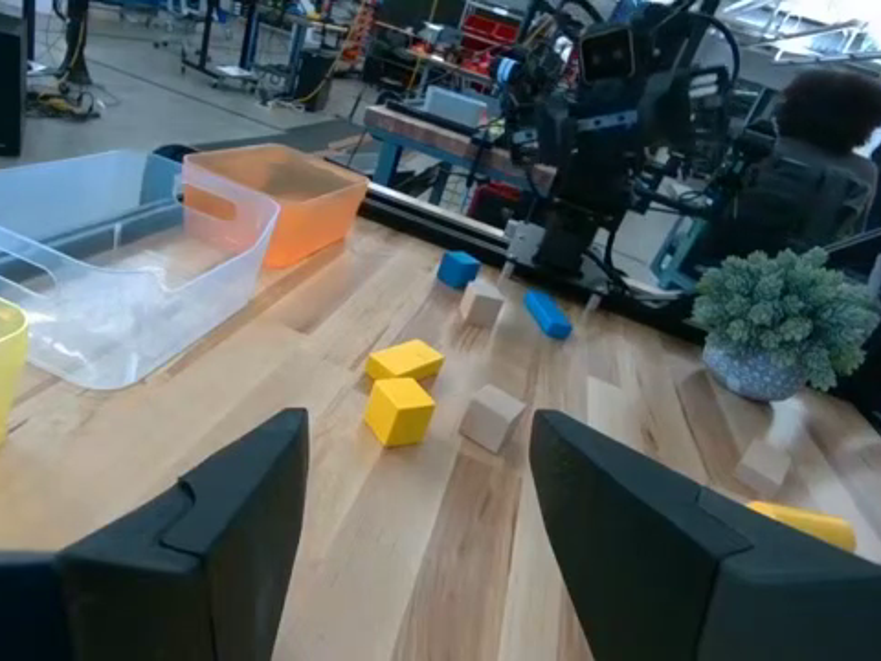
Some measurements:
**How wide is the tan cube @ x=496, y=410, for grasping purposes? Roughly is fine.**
29 millimetres.

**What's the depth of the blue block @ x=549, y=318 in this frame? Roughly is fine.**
601 millimetres.

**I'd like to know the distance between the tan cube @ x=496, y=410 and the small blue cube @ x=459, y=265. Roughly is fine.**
271 millimetres.

